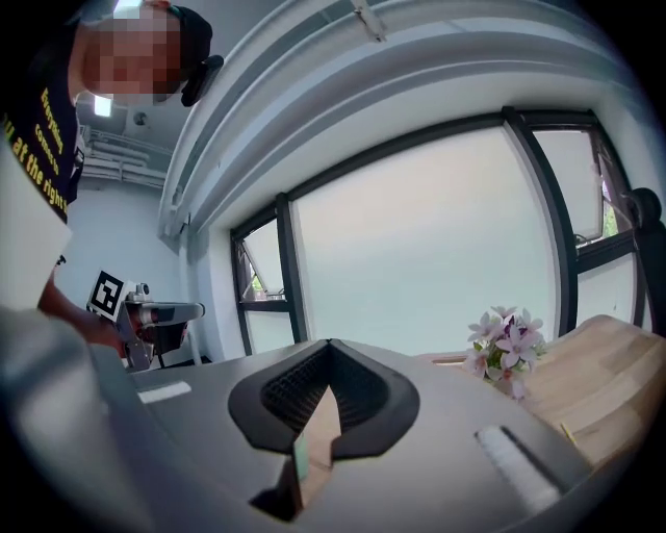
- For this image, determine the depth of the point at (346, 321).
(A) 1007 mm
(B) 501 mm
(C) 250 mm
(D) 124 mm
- (A) 1007 mm
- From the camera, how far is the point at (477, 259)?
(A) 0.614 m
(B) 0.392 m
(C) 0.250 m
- (A) 0.614 m
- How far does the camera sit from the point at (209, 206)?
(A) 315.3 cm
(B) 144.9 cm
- (B) 144.9 cm
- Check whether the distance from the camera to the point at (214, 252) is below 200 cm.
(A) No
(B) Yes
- (B) Yes
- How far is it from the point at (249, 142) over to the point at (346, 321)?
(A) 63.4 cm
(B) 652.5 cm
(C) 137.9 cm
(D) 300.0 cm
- (C) 137.9 cm
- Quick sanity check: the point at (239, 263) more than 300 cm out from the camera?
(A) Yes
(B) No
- (B) No
